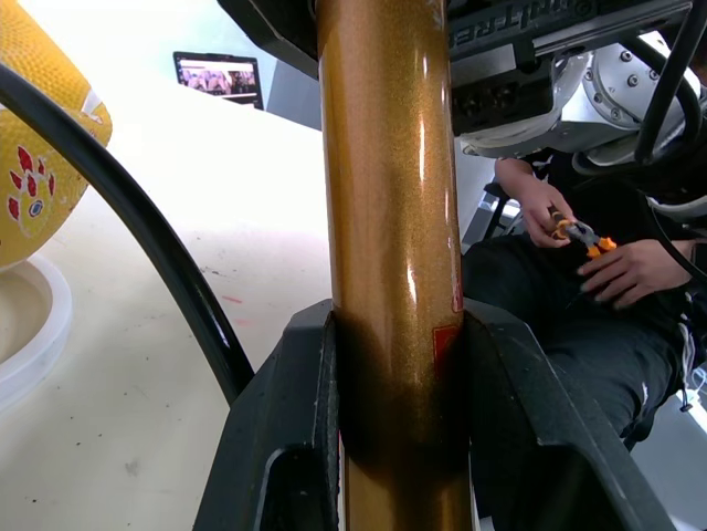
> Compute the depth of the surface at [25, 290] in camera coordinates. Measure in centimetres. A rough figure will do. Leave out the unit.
20
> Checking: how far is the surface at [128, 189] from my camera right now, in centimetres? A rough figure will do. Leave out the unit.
9
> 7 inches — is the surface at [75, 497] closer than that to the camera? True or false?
true
